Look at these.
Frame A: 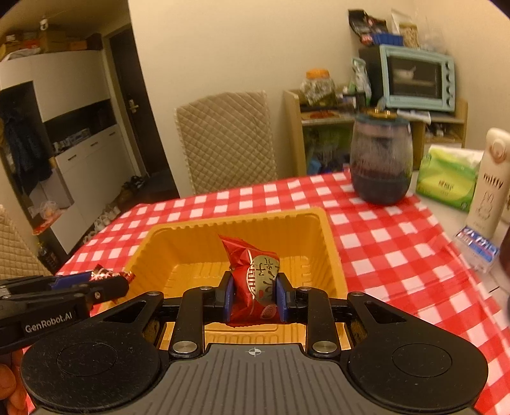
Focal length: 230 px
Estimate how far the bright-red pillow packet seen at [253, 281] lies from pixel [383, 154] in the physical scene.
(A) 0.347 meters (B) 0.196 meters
A
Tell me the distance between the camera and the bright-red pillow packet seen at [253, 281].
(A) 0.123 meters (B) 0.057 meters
A
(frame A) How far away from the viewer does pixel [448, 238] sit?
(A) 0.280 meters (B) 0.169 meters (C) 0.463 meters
A
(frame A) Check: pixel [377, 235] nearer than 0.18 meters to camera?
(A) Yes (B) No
B
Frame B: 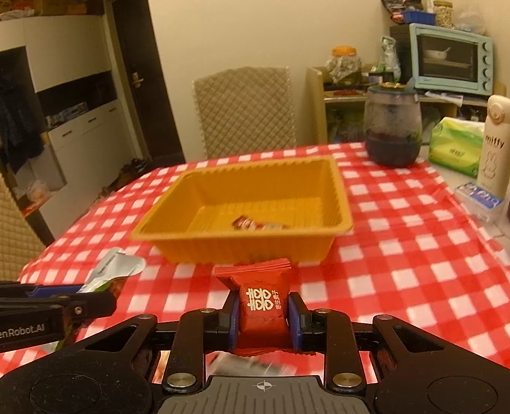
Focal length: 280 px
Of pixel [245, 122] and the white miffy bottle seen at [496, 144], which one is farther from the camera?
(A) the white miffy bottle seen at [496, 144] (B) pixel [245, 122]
B
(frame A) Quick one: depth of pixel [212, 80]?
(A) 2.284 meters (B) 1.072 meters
B
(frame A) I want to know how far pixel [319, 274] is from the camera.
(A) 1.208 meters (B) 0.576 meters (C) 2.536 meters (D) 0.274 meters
D
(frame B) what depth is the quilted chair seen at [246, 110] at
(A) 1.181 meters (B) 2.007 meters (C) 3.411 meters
A
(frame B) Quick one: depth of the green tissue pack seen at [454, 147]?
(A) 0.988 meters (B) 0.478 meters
B
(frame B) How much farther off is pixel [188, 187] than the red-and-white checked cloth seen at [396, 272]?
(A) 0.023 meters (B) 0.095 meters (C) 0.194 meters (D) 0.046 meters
C
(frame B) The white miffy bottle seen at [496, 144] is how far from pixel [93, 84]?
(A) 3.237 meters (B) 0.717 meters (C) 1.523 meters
A
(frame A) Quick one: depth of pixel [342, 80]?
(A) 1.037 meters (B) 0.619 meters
A
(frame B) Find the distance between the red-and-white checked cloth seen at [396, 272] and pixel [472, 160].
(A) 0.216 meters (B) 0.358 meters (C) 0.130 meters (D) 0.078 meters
B
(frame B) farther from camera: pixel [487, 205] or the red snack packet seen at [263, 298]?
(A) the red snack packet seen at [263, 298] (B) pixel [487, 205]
B
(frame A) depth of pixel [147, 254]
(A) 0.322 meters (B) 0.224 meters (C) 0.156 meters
A
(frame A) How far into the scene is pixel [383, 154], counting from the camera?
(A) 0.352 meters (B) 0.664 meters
A
